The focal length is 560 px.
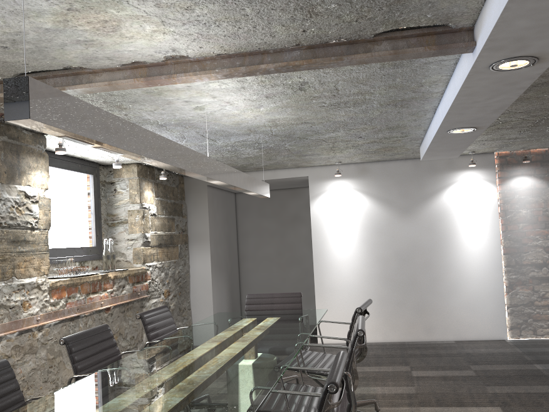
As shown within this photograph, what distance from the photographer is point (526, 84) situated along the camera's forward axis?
2867mm

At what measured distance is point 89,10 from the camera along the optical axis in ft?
6.72

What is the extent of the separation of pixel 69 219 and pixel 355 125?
8.93 feet

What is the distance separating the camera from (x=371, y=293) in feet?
21.6

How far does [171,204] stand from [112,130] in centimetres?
472

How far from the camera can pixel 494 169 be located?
6.39m

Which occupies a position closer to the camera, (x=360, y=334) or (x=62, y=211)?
(x=360, y=334)

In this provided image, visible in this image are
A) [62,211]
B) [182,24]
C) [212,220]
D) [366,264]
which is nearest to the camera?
[182,24]

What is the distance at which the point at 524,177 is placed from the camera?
5.14m

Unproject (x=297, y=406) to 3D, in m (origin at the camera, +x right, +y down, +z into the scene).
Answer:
(0.11, 1.00, 2.76)

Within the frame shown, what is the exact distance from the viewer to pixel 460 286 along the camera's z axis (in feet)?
21.0

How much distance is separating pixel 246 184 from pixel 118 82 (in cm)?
130

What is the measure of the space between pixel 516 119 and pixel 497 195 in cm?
206

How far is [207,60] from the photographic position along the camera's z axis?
263 cm

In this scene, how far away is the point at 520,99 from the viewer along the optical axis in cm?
380

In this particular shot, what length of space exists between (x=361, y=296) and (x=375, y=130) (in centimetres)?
259

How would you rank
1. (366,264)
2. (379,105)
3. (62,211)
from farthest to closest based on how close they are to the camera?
1. (366,264)
2. (62,211)
3. (379,105)

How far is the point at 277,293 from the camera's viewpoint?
4.61 m

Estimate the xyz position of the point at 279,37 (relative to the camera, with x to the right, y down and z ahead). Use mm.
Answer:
(23, -725, 2414)

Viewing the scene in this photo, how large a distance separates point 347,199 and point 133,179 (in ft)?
8.27

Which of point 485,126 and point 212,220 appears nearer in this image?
point 485,126

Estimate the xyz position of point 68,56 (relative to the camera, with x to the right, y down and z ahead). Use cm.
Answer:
(-92, -67, 251)
